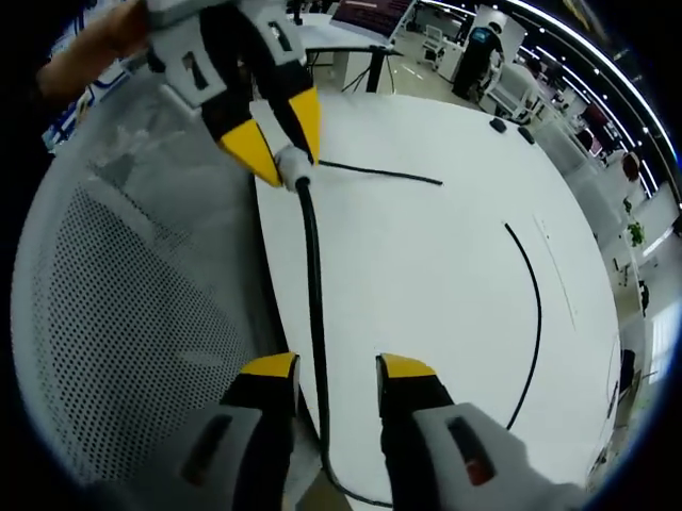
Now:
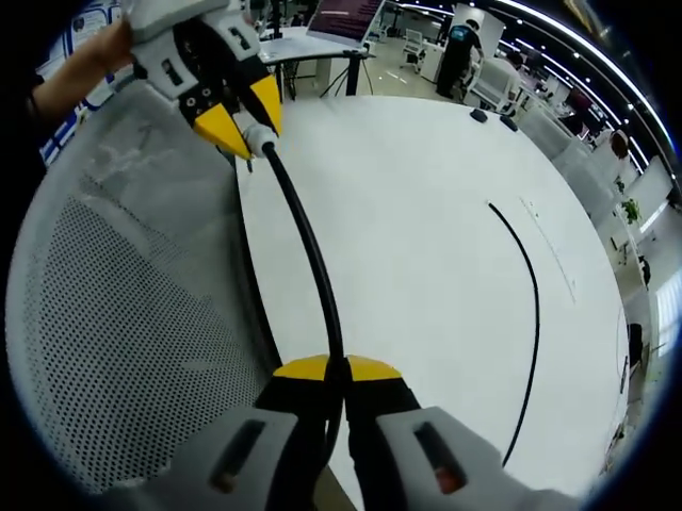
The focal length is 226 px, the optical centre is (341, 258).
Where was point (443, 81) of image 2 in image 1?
[460, 81]
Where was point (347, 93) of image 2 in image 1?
[368, 89]
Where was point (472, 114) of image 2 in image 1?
[492, 123]
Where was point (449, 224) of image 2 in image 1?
[464, 239]
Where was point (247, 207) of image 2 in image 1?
[263, 205]
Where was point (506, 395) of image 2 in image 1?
[499, 410]
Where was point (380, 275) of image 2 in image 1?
[395, 288]
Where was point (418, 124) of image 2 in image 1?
[439, 129]
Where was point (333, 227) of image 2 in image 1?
[351, 234]
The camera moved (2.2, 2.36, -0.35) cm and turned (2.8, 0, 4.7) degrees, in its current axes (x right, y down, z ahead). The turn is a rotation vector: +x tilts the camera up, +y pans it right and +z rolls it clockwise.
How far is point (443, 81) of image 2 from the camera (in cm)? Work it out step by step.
Match in image 1: (460, 81)
Lens distortion: too large to triangulate
Depth by eye ≈ 214.2 cm
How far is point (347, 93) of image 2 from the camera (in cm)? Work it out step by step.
Match in image 1: (368, 89)
Lens distortion: too large to triangulate
Depth by eye ≈ 61.2 cm
